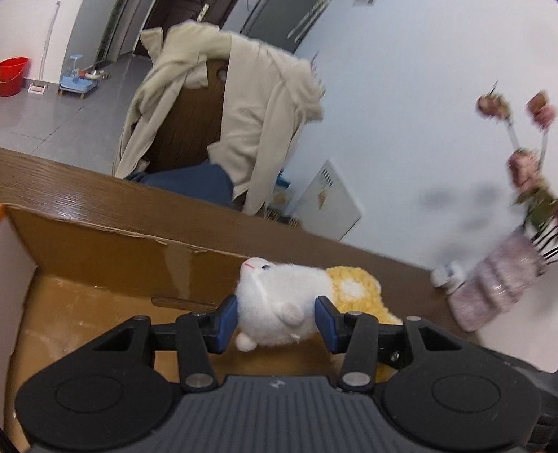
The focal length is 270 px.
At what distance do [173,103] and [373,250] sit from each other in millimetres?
798

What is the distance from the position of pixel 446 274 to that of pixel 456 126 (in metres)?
0.50

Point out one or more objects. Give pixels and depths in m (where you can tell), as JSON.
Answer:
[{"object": "open brown cardboard box", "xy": [110, 248], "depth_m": 0.166}, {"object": "pink nose", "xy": [249, 265]}]

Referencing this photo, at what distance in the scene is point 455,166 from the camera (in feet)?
2.20

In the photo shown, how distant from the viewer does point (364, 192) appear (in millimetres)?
1025

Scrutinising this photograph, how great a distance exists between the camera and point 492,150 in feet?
1.83

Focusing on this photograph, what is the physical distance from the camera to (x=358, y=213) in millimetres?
1017

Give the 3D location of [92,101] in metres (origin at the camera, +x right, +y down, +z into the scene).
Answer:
(-1.599, -1.098, 1.718)

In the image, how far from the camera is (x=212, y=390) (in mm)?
56

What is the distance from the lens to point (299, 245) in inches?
14.71

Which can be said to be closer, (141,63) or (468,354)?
(468,354)

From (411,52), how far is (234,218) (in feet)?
3.77

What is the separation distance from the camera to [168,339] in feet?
0.30

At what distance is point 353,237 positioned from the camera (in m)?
1.02

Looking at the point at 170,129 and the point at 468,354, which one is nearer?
the point at 468,354

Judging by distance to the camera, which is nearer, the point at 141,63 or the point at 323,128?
the point at 323,128

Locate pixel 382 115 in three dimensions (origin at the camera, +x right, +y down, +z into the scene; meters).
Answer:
(0.438, -0.477, 1.017)

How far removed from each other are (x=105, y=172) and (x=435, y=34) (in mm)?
1820
